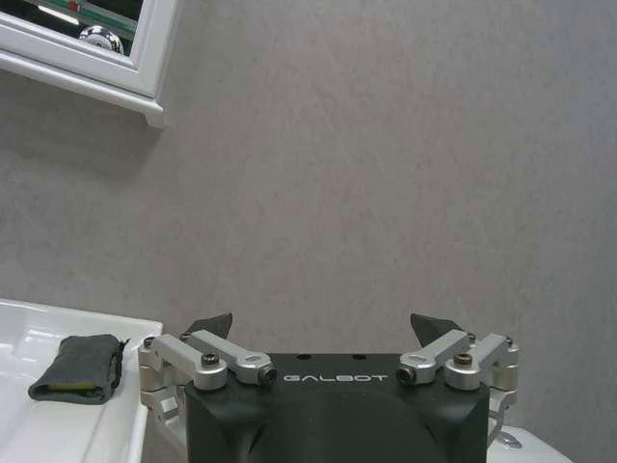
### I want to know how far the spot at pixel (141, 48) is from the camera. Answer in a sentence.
The z-distance from the camera to the spot at pixel (141, 48) is 21.8 inches.

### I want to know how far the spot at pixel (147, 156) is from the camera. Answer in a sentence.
The z-distance from the camera to the spot at pixel (147, 156) is 26.6 inches.

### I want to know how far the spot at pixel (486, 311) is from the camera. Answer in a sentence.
The z-distance from the camera to the spot at pixel (486, 311) is 33.4 inches.

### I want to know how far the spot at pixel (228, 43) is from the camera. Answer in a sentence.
The z-distance from the camera to the spot at pixel (228, 43) is 27.0 inches.

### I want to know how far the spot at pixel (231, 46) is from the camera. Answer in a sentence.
The z-distance from the camera to the spot at pixel (231, 46) is 27.1 inches.

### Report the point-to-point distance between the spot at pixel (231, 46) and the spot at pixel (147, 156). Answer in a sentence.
A string stretched from the spot at pixel (231, 46) to the spot at pixel (147, 156) would measure 10.0 inches.

